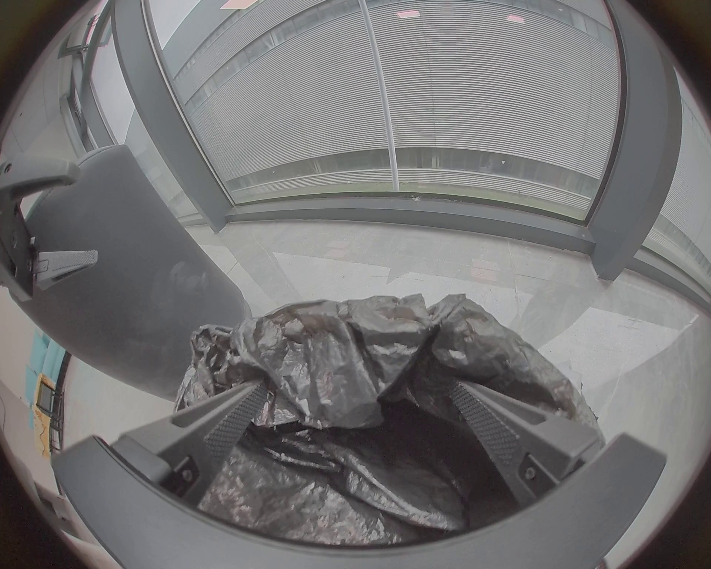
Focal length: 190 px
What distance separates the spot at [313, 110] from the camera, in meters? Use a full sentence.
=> Along the camera's viewing axis, the spot at [313, 110] is 0.411 meters out.
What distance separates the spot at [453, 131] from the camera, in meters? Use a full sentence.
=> Along the camera's viewing axis, the spot at [453, 131] is 0.344 meters out.
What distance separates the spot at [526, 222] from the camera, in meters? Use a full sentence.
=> Along the camera's viewing axis, the spot at [526, 222] is 0.357 meters out.
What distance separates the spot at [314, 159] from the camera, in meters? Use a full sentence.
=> Along the camera's viewing axis, the spot at [314, 159] is 0.536 meters out.
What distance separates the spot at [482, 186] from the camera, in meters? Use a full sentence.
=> Along the camera's viewing axis, the spot at [482, 186] is 0.409 meters out.
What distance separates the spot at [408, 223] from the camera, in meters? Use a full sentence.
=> Along the camera's viewing axis, the spot at [408, 223] is 0.496 meters out.
